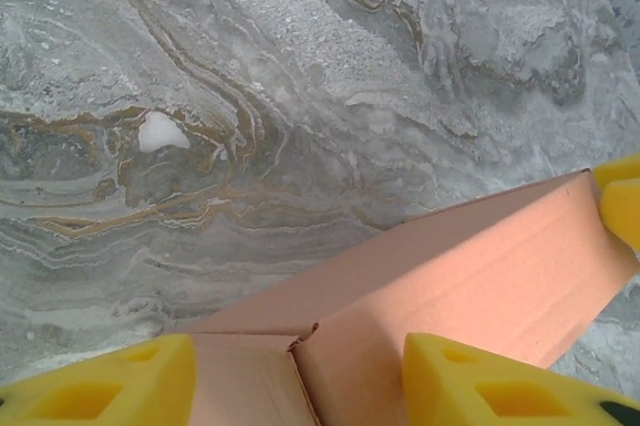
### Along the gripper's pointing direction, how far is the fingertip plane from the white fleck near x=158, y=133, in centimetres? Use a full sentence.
To be level with the white fleck near x=158, y=133, the gripper must still advance 10.8 centimetres.

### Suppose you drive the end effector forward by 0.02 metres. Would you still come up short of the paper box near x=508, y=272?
Yes.

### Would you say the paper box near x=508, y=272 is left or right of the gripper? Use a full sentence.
Aligning the TCP with the paper box near x=508, y=272 requires a shift to the right.

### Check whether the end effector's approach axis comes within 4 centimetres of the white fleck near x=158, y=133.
No.

